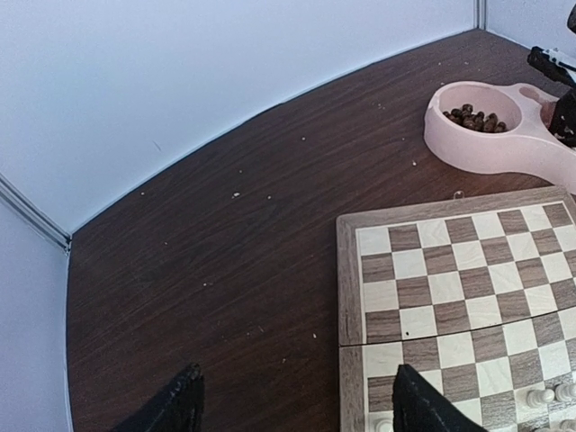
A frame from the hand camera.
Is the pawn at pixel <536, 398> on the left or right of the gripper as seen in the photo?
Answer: Right
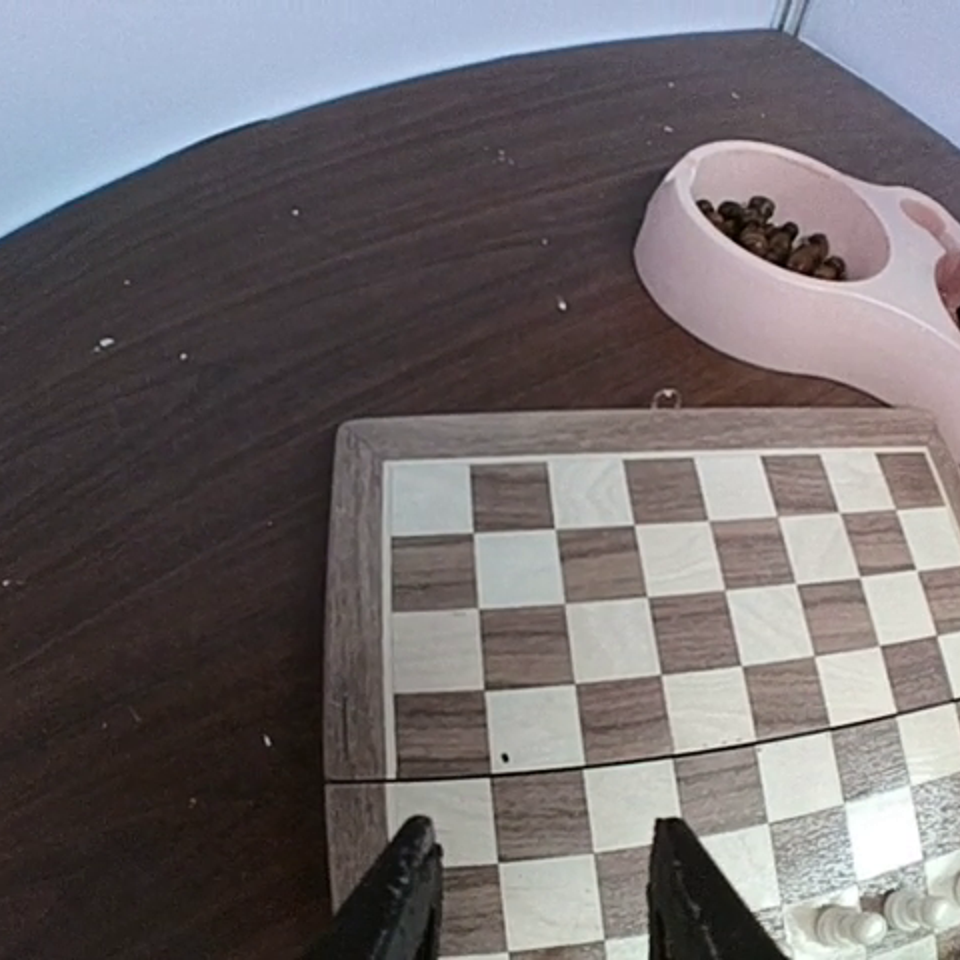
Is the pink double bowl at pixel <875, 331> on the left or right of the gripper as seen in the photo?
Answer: Right
